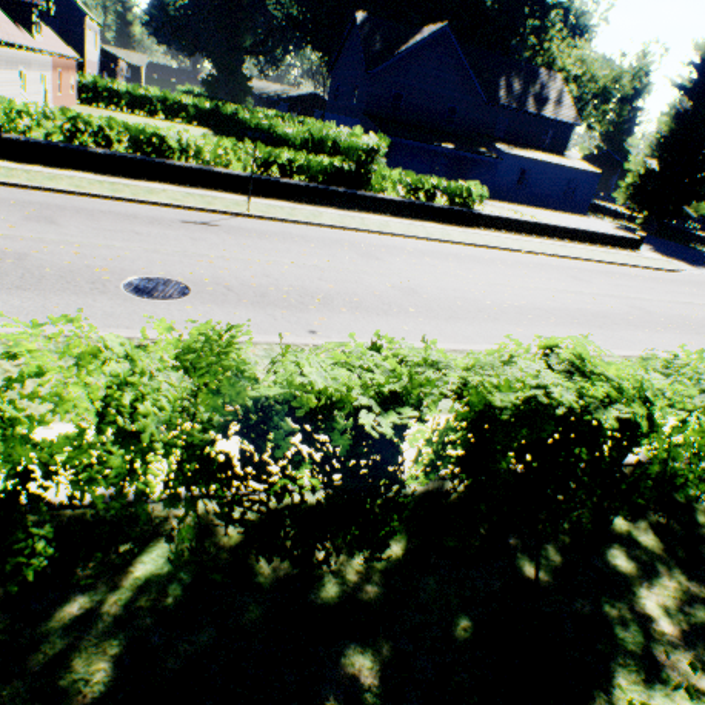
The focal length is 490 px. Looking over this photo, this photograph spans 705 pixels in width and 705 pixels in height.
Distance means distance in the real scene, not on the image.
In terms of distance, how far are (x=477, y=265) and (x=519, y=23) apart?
154ft

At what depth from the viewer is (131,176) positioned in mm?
16621

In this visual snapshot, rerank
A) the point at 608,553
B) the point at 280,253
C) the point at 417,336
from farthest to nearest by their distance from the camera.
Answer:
the point at 280,253 → the point at 417,336 → the point at 608,553

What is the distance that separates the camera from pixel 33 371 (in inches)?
141

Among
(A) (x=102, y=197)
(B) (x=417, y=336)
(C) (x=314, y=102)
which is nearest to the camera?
(B) (x=417, y=336)

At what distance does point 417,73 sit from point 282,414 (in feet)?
134

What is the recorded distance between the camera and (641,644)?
13.8 feet

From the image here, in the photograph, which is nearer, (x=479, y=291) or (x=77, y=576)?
(x=77, y=576)

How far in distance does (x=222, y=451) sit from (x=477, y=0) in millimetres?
52210

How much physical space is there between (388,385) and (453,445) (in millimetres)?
1001

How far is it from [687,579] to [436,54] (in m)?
40.8

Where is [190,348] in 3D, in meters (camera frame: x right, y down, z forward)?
(-1.10, -0.03, 3.31)

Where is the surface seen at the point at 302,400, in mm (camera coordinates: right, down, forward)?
(-312, 293, 3074)

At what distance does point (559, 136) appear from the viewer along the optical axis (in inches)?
1721

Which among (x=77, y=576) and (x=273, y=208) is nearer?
(x=77, y=576)

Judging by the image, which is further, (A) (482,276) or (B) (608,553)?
(A) (482,276)

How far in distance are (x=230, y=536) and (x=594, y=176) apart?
45.5 metres

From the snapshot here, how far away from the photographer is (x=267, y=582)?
3.96 meters

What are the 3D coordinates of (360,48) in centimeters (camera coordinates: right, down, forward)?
(65, -2354, 3686)

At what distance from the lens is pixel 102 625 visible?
134 inches

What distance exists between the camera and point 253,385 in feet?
10.0

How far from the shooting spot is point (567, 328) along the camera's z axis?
1157 cm

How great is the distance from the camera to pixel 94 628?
3378mm
